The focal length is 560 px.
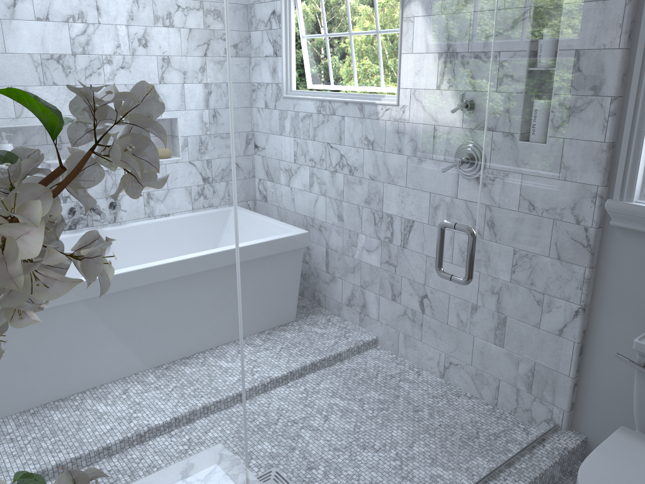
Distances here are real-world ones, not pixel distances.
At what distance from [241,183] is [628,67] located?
3620mm

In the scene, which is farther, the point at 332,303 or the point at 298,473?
the point at 332,303

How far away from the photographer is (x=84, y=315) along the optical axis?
3.84 m

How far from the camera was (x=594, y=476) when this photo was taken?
163 centimetres

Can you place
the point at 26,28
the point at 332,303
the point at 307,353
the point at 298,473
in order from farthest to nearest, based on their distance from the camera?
1. the point at 26,28
2. the point at 332,303
3. the point at 307,353
4. the point at 298,473

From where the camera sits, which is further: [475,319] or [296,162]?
[296,162]

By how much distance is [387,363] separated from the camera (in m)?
3.84

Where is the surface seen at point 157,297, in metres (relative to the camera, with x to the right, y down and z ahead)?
(-1.16, 0.39, 3.95)

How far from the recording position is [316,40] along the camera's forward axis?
5149 mm

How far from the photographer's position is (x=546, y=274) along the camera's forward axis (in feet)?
13.5

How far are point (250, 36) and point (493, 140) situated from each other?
2606 mm

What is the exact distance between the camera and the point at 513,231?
4.08 metres

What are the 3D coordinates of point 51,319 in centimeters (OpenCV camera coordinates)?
(-185, 53, 380)

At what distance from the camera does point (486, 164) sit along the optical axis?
4214 mm

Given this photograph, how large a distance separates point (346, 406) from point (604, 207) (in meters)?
1.93

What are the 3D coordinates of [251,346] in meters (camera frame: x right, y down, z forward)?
(-0.50, 0.73, 3.89)

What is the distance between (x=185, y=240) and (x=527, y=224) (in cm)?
276

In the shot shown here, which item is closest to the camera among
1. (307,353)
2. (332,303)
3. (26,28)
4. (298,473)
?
(298,473)

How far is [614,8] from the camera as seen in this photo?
4600mm

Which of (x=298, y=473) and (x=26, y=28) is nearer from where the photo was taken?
(x=298, y=473)

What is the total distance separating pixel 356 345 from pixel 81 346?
1869mm

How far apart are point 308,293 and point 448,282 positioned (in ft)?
3.79

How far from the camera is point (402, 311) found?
3991 millimetres
